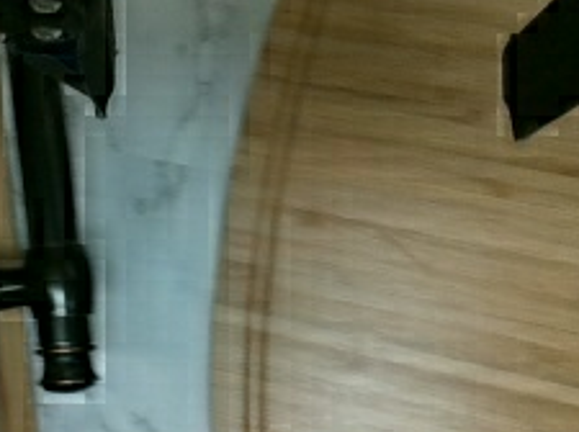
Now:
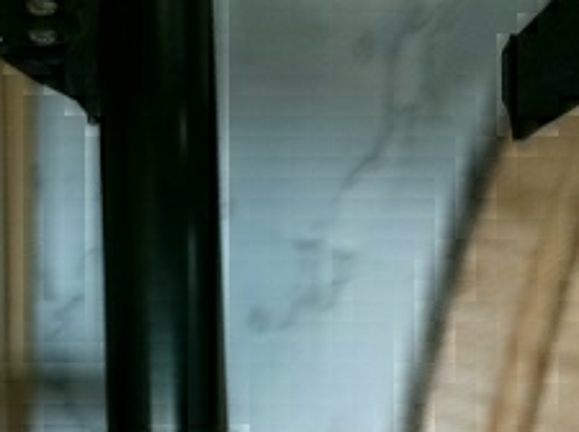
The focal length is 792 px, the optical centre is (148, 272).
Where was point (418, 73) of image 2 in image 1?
[211, 63]
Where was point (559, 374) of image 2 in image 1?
[286, 215]
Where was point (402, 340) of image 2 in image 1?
[214, 210]
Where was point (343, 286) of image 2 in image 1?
[181, 185]
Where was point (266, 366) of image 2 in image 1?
[144, 233]
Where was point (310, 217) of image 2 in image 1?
[161, 149]
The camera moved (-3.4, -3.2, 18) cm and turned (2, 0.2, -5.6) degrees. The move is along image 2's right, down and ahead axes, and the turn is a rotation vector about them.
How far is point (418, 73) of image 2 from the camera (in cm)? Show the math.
Same point in image 1: (211, 63)
Lens distortion: small
Corrected for the turn = (211, 63) rotated by (-2, -0.2, 5.6) degrees = (226, 99)
Disparity in x = 226 − 418 = -192 px
Pixels from centre = 226 − 148 = 78 px
Depth = (focal length × move right − pixels from centre × move ahead) / disparity = (792 × (-3.4) − 78 × 18) / (-192) = (-2692.8 − 1404) / (-192) = -4096.8 / (-192) = 21.3 cm
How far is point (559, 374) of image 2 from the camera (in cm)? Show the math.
Same point in image 1: (286, 215)
Lens distortion: small
Corrected for the turn = (286, 215) rotated by (-2, -0.2, 5.6) degrees = (286, 256)
Disparity in x = 286 − 559 = -273 px
Pixels from centre = 286 − 148 = 138 px
Depth = (focal length × move right − pixels from centre × move ahead) / disparity = (792 × (-3.4) − 138 × 18) / (-273) = (-2692.8 − 2484) / (-273) = -5176.8 / (-273) = 19.0 cm
